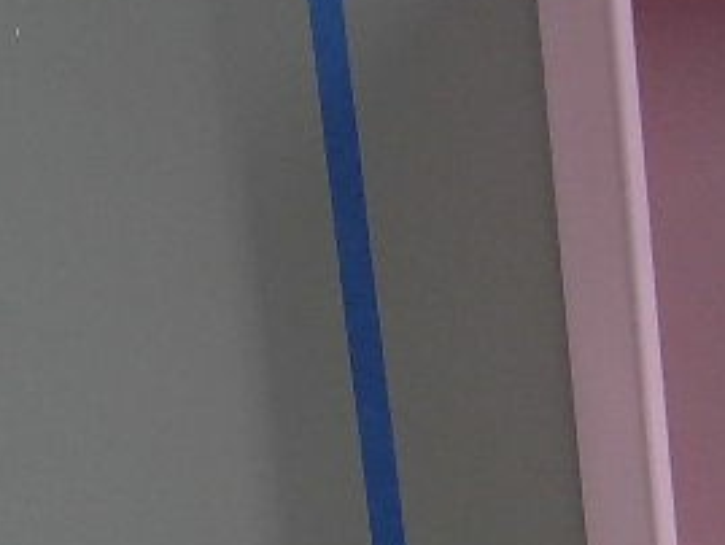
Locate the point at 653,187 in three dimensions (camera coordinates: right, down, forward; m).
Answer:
(0.083, -0.024, 0.381)

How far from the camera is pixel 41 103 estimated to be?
370mm

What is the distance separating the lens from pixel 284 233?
0.374 metres

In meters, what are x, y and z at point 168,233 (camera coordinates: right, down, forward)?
(-0.057, -0.012, 0.371)

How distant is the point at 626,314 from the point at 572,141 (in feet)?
0.226

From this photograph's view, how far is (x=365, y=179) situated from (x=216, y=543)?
116mm

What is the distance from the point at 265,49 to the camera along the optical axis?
37.6cm

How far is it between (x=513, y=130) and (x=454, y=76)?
2.3cm

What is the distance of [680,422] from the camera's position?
37.8cm

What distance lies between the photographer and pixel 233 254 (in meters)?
0.372

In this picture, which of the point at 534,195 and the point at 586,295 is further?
the point at 534,195

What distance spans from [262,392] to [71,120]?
99 millimetres

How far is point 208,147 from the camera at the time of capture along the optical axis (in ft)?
1.224

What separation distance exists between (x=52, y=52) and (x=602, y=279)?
172 mm

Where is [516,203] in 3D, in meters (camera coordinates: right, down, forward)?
(0.044, -0.020, 0.380)

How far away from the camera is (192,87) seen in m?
0.374

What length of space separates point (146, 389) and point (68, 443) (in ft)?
0.094

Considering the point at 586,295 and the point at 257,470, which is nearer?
the point at 586,295

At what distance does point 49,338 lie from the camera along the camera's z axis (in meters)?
0.366

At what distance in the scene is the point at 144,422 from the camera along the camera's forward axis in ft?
1.203
